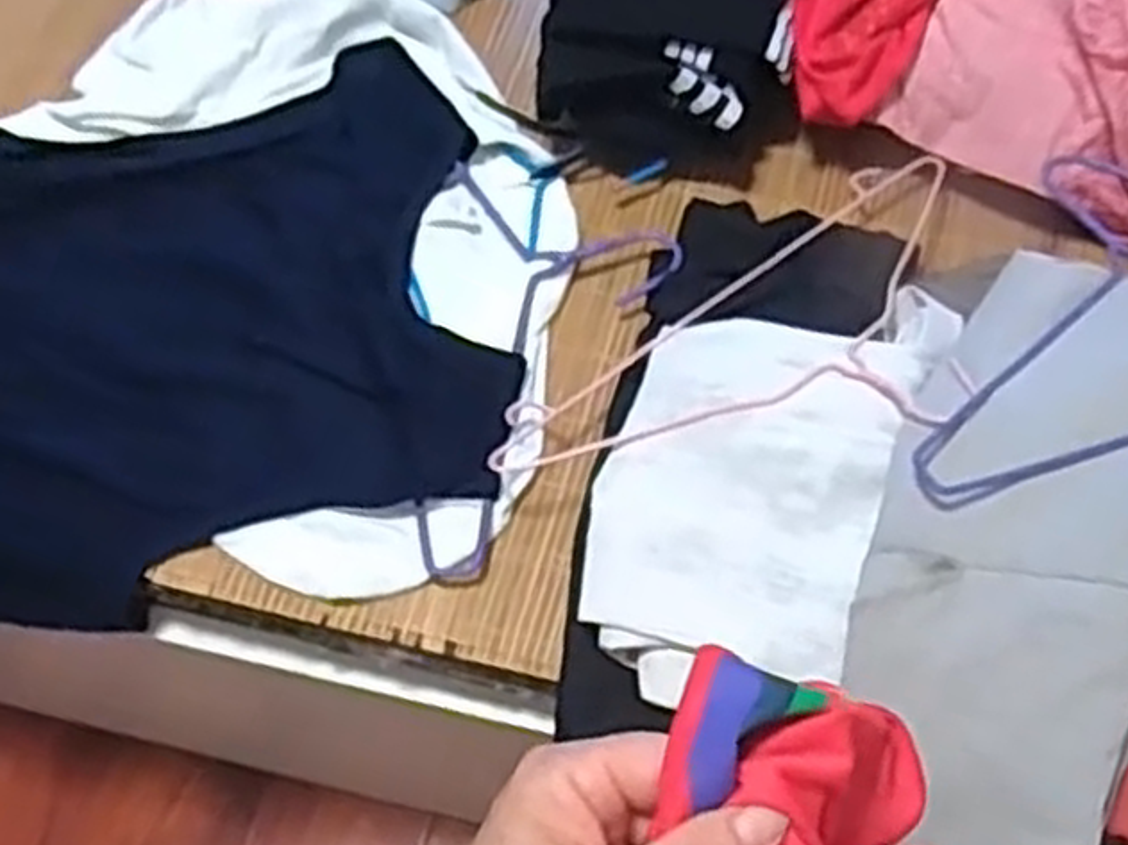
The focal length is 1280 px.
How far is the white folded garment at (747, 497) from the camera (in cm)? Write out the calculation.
Edges: (960, 317), (648, 701)
Physical span ≈ 28.0 cm
Span in the image = √((960 − 648)² + (701 − 317)²) = 495 px
Depth = focal length × physical span ÷ span in the image = 1280 × 28.0 ÷ 495 = 72.4 cm
